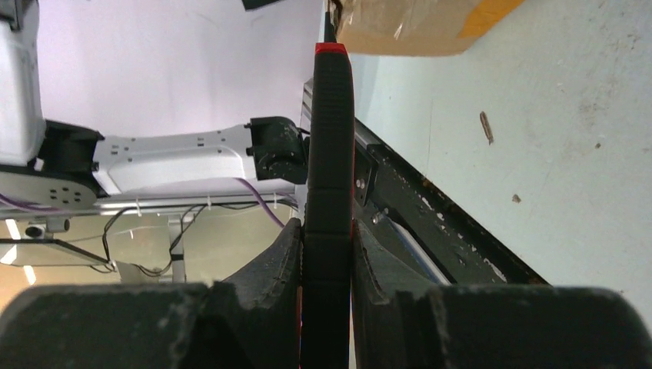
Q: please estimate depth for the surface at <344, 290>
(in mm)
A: Approximately 106 mm.
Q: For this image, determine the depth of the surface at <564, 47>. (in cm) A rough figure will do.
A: 20 cm or so.
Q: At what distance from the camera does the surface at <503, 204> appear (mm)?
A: 245 mm or so.
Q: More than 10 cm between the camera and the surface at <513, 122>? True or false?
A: True
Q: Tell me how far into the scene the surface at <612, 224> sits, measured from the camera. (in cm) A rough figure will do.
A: I'd say 18 cm.
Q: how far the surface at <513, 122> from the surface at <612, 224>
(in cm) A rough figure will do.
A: Close to 9 cm.
